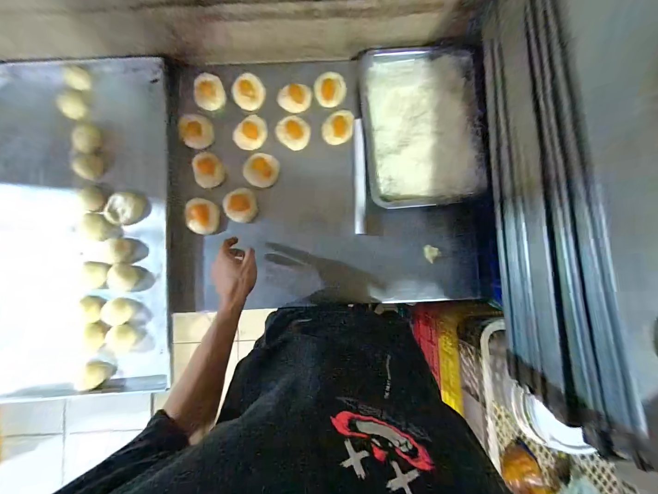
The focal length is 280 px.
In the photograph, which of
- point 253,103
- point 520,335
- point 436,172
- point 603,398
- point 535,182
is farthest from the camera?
point 253,103

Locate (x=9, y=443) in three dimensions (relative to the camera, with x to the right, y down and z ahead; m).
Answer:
(-1.583, 0.975, 1.409)

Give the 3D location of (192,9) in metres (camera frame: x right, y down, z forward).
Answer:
(-0.265, -0.462, 0.554)

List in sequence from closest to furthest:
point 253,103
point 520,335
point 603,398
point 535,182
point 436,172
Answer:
point 603,398 → point 535,182 → point 520,335 → point 436,172 → point 253,103

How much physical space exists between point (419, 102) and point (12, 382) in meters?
1.119

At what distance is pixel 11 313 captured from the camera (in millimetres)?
651

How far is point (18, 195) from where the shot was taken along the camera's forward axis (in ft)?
2.178

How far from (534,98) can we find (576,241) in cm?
22.3

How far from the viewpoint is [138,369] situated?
606 millimetres

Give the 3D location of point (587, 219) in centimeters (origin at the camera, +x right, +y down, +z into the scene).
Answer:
(31.3, -3.4, 34.3)

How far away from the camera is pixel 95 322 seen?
598mm

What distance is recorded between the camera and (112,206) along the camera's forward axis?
0.619 m

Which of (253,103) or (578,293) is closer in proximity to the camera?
(578,293)

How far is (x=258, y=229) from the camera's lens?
626 millimetres

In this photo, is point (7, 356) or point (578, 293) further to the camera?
point (7, 356)

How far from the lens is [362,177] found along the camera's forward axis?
0.622 metres

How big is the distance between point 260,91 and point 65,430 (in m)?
1.841

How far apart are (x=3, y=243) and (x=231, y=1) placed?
2.388 feet

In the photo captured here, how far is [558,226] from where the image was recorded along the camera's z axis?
0.382 metres

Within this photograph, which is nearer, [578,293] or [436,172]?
[578,293]

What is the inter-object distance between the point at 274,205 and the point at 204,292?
0.811 ft

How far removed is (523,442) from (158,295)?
1.006m

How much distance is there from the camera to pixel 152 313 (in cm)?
61.8
